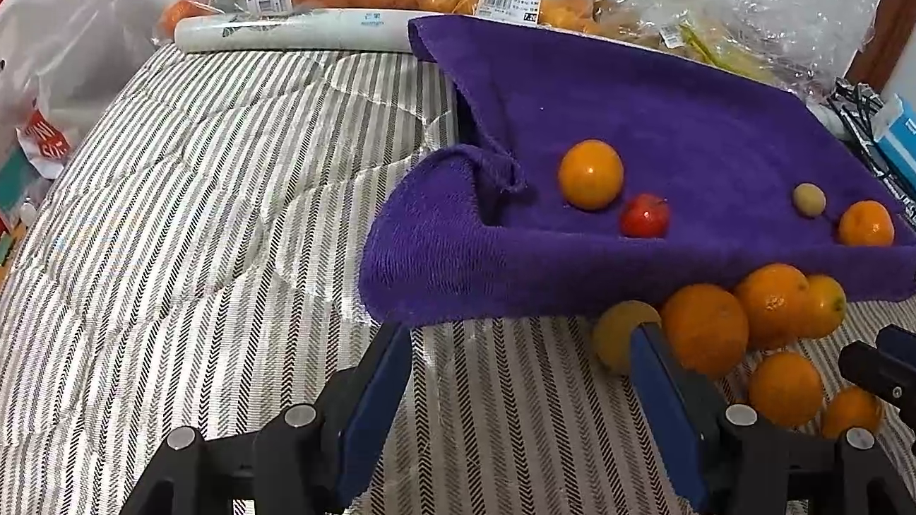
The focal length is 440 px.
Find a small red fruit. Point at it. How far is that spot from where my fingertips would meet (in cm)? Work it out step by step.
Where the fingertips would meet: at (518, 333), depth ~ 13.1 cm
Small red fruit: at (647, 214), depth ~ 19.7 cm
Forward = object depth - fingertip depth = 19.7 - 13.1 = 6.6 cm
Right of the fingertips ~ 6.0 cm
Down from the fingertips ~ -3.7 cm
Straight-line distance = sqrt(forward**2 + right**2 + down**2) = sqrt(6.6**2 + 6.0**2 + (-3.7)**2) = 9.7 cm
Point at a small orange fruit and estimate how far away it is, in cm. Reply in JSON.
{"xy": [866, 223], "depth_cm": 22.3}
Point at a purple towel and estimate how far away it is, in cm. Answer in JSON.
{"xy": [478, 233], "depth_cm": 14.7}
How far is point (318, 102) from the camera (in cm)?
24.8
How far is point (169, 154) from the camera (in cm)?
19.2
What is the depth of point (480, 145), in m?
0.20
